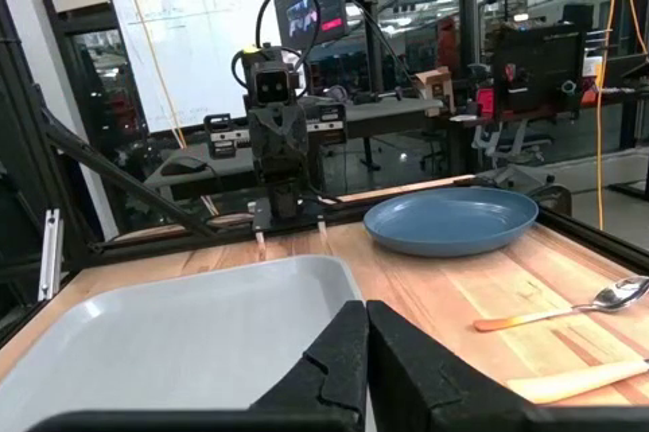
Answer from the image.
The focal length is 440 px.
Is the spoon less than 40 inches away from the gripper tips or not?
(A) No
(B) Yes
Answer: B
